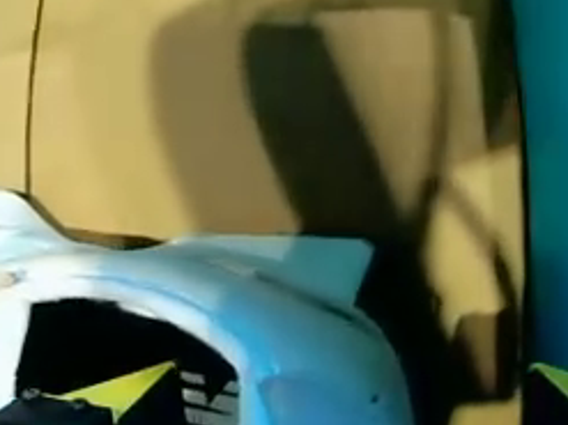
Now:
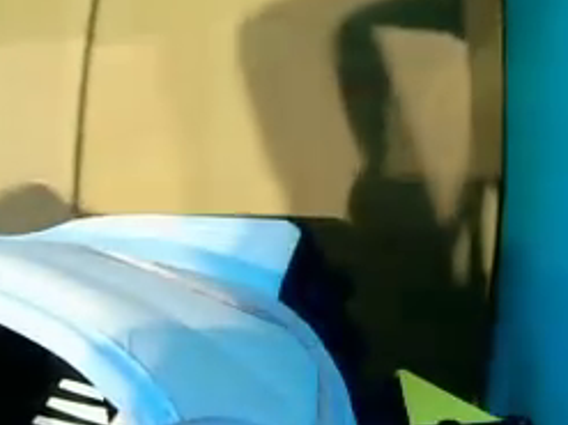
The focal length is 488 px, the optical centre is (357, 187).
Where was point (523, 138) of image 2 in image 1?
[551, 122]
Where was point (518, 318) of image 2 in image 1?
[567, 332]
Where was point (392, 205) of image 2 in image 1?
[399, 214]
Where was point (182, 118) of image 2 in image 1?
[144, 129]
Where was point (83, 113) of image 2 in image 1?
[31, 133]
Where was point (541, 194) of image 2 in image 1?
out of view
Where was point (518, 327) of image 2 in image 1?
out of view
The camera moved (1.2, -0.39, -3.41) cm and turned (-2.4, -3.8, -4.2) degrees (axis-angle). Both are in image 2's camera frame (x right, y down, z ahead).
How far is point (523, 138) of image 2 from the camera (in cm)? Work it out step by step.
Same point in image 1: (551, 122)
Lens distortion: too large to triangulate
Estimated depth ≈ 18.1 cm
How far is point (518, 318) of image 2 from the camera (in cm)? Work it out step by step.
Same point in image 1: (567, 332)
Lens distortion: too large to triangulate
Estimated depth ≈ 17.0 cm
